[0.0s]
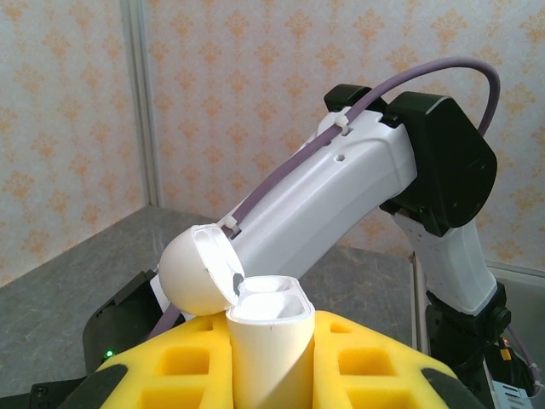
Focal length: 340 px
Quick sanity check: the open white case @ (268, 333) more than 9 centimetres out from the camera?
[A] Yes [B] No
B
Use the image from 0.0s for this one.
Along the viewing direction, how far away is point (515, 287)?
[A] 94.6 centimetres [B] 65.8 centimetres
B
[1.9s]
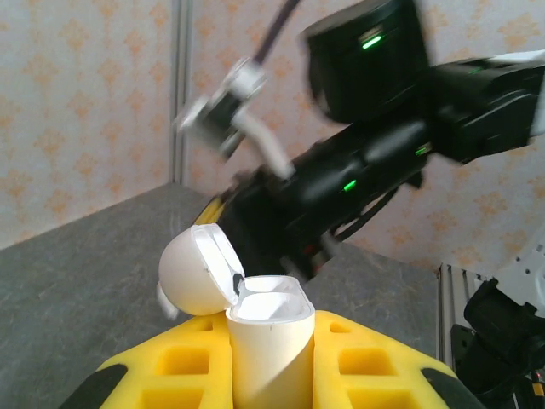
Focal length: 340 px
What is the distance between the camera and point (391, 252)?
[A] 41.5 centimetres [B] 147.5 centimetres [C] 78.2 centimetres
C
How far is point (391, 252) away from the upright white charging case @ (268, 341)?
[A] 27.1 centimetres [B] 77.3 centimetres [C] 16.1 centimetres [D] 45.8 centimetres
B
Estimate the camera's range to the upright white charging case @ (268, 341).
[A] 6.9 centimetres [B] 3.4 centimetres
A
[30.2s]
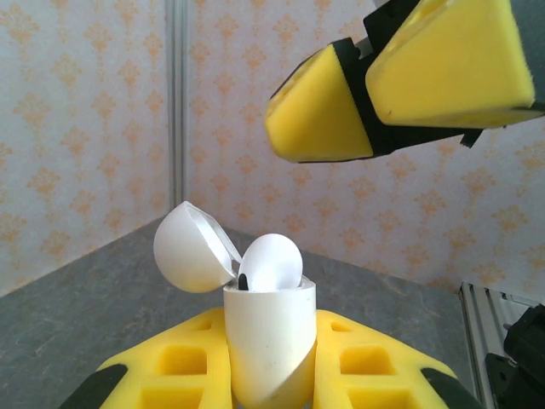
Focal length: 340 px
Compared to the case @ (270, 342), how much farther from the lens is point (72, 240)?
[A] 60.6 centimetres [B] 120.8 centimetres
A
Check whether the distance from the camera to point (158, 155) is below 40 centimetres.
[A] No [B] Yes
A
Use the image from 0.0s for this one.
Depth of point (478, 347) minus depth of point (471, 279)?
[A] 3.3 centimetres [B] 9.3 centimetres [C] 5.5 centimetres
B
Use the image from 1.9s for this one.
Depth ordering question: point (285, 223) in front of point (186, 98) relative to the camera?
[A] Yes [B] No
A
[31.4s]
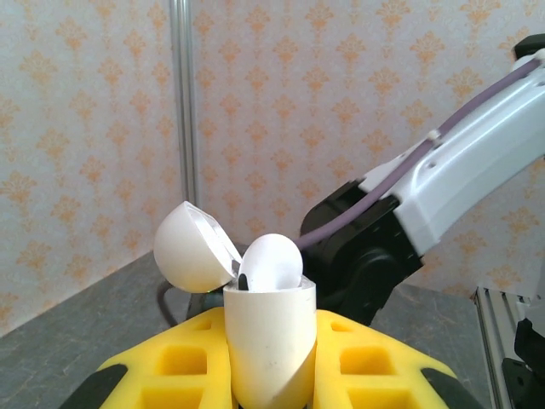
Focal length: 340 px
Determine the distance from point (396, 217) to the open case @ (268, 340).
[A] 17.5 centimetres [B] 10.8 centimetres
A
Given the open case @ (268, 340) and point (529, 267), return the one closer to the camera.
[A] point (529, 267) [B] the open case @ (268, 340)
B
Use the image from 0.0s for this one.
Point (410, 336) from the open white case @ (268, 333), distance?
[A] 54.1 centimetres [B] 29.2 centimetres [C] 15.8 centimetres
A
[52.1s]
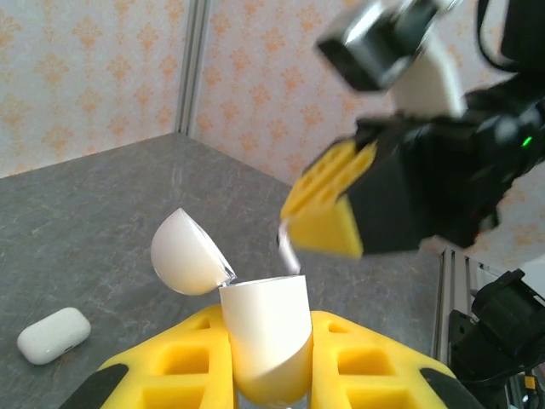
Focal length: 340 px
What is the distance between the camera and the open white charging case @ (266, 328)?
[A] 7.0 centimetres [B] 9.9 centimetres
A
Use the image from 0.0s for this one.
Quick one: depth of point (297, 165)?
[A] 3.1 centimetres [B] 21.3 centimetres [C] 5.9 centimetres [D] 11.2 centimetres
B
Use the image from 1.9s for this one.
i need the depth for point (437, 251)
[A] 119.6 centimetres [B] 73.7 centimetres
B
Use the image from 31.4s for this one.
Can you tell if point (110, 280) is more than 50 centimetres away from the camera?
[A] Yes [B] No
A
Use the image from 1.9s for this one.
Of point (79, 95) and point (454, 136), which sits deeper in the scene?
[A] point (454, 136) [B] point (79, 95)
B
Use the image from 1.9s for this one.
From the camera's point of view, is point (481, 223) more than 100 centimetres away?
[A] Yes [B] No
B
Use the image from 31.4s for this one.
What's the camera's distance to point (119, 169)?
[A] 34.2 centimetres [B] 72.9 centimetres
B
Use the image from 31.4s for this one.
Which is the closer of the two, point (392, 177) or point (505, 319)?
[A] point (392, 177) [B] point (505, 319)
A
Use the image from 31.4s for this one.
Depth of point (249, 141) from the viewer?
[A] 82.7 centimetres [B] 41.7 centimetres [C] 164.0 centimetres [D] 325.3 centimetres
A
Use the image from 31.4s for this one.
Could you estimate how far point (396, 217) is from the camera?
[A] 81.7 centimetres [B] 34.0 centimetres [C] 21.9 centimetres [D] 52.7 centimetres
C
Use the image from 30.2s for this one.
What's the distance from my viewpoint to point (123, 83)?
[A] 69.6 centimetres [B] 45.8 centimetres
A
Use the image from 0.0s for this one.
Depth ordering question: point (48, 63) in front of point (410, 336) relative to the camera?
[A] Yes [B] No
B
